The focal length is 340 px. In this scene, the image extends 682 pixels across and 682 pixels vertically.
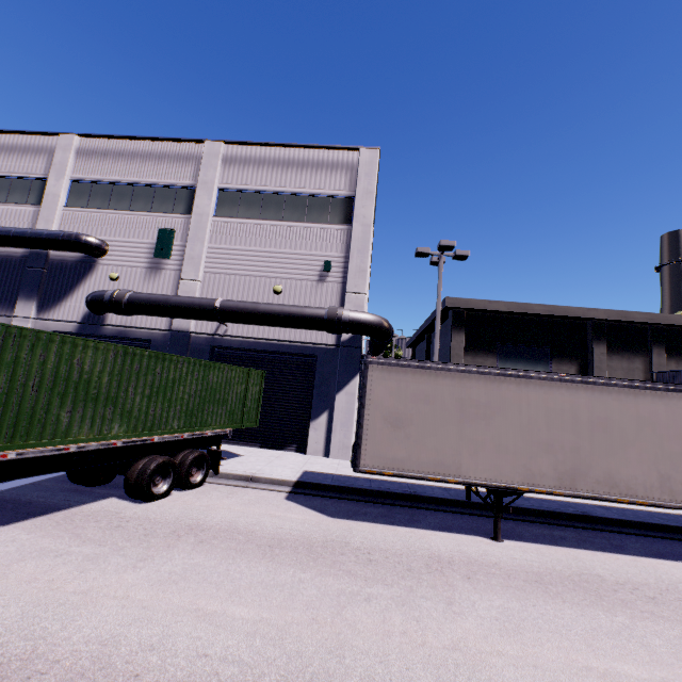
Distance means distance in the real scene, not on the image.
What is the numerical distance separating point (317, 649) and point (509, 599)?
3.44m

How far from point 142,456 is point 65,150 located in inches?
730

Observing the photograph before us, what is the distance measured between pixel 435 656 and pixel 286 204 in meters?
17.2

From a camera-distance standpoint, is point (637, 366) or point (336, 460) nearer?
point (336, 460)

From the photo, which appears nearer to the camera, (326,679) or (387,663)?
(326,679)

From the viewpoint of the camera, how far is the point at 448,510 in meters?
9.76

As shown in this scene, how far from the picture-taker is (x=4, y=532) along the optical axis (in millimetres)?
6109

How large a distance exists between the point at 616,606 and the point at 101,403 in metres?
10.4

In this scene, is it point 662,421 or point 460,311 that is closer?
point 662,421

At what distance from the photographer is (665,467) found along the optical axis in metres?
7.85

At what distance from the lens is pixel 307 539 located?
7.05 meters

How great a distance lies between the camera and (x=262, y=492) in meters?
9.87

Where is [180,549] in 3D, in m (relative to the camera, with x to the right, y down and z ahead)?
(-2.88, 3.74, 6.13)

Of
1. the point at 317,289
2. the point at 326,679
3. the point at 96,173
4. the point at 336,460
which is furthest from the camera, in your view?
the point at 96,173

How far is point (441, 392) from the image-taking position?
8.40 metres

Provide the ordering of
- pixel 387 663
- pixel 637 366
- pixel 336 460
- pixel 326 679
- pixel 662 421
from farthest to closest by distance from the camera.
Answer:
pixel 637 366
pixel 336 460
pixel 662 421
pixel 387 663
pixel 326 679

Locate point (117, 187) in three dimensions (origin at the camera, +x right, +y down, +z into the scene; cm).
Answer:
(-1165, -804, 1780)

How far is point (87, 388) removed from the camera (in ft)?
23.2

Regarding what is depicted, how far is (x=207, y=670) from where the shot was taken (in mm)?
3615

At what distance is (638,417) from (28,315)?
78.6 ft

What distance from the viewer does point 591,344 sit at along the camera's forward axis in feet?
80.8

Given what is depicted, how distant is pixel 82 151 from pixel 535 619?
2545cm

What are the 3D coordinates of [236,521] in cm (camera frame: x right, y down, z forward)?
(-234, 403, 761)
